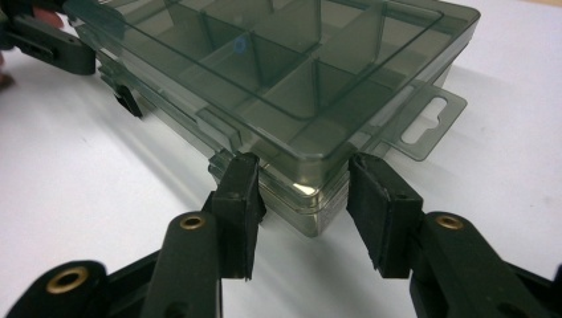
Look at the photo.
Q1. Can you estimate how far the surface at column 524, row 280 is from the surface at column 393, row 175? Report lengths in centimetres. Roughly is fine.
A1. ~3 centimetres

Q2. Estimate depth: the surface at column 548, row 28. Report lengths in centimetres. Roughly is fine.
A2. ~20 centimetres

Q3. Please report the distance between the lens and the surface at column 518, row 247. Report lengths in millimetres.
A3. ~117 millimetres

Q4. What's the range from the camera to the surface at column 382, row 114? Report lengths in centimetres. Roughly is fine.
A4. ~9 centimetres

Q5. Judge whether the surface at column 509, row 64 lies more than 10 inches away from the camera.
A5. no

